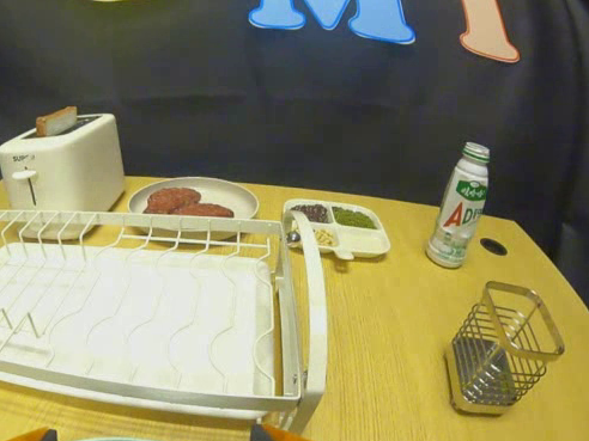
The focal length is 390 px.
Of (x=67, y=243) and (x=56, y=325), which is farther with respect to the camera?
(x=67, y=243)

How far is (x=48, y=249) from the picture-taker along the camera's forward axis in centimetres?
43.4

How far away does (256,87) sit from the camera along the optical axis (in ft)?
2.60

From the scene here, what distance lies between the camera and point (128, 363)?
0.29 meters

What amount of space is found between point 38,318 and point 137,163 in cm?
57.8

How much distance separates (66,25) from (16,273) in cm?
66.7

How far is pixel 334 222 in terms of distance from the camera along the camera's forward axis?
0.59 m

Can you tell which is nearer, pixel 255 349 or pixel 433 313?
pixel 255 349

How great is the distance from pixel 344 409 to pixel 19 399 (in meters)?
0.27

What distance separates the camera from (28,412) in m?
0.22

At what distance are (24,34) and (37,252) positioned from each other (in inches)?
25.77

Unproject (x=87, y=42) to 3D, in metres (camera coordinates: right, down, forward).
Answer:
(-0.395, -0.472, 0.693)

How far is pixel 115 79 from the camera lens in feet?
2.43

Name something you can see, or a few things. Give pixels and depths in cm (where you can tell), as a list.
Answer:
- white dish rack (103,310): 34.8 cm
- small divided tray (339,225): 58.5 cm
- wire basket (501,348)
- white toaster (62,163): 43.3 cm
- green-labelled bottle (459,206): 49.8 cm

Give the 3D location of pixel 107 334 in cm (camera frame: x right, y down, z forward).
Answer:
(-17.1, 12.0, 31.8)

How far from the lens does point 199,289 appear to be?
402 mm

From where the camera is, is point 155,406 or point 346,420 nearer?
point 155,406

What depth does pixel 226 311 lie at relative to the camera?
0.38 m
